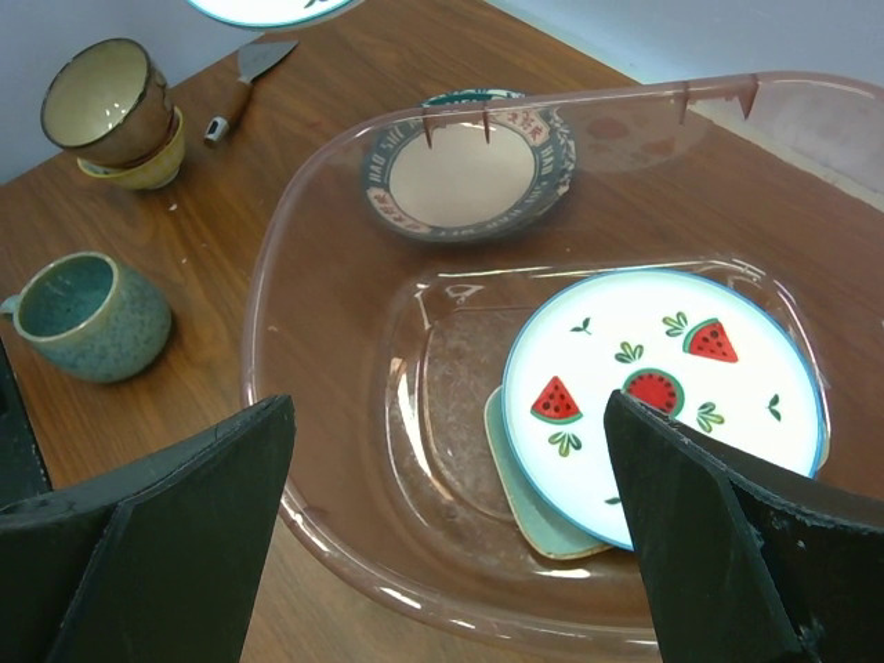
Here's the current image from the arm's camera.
If the grey-teal mug were moved to the opposite side of the gripper, would it then be to the left of the gripper from the camera's view?
no

Sideways bump of the grey-teal mug with the gripper: trailing edge is right or left, camera view?
right

